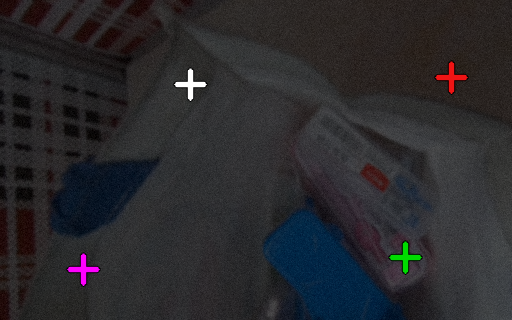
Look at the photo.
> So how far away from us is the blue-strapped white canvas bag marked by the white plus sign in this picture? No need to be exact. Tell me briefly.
About 22 cm.
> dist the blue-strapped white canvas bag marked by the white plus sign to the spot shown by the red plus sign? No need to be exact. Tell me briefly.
25 cm
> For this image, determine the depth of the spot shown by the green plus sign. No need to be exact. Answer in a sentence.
Its depth is about 26 cm.
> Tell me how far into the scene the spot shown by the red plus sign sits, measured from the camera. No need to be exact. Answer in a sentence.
The depth is 35 cm.
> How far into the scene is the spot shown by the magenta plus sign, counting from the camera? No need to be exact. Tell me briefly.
Approximately 21 cm.
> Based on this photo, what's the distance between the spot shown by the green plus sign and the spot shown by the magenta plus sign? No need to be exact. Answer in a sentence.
I'd say 19 cm.
